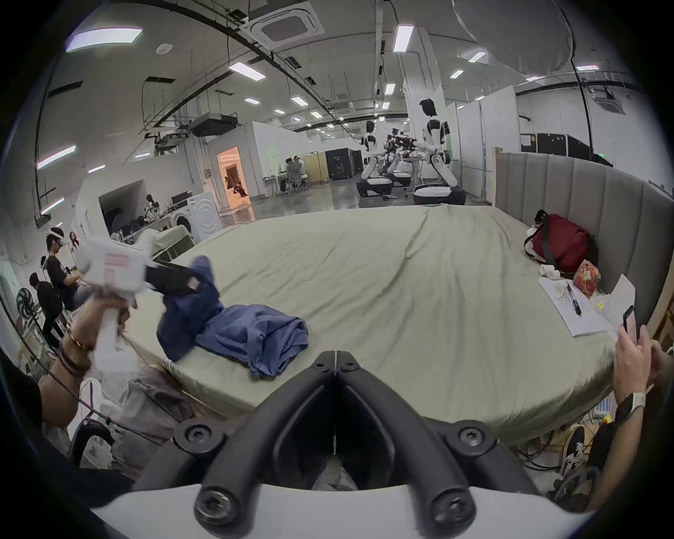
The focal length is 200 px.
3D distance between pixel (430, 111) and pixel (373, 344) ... 2.8 m
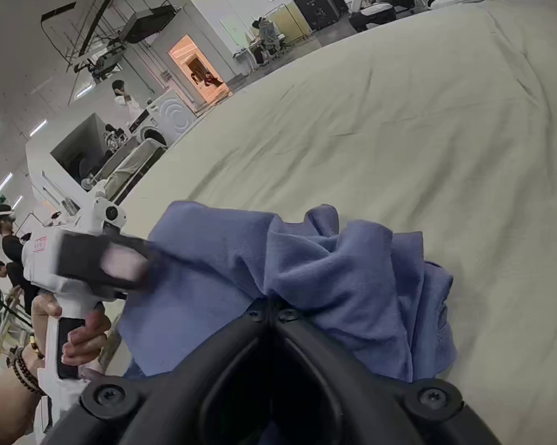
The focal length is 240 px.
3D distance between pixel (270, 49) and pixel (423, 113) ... 6.7 m
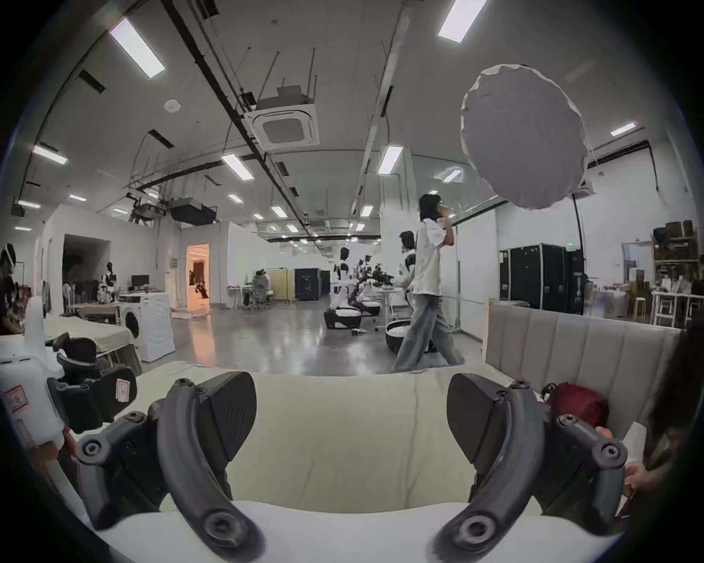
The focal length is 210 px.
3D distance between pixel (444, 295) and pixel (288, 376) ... 3.3 m
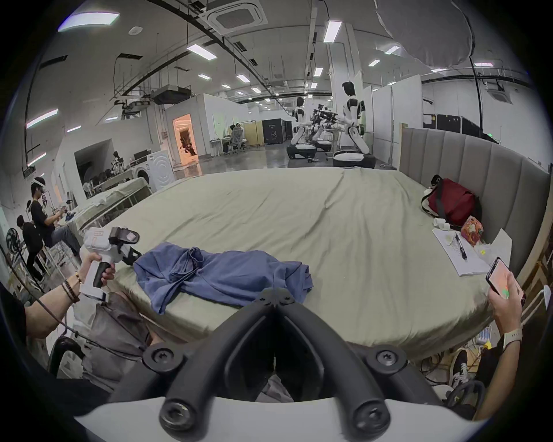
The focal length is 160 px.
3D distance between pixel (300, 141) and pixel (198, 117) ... 5.0 m
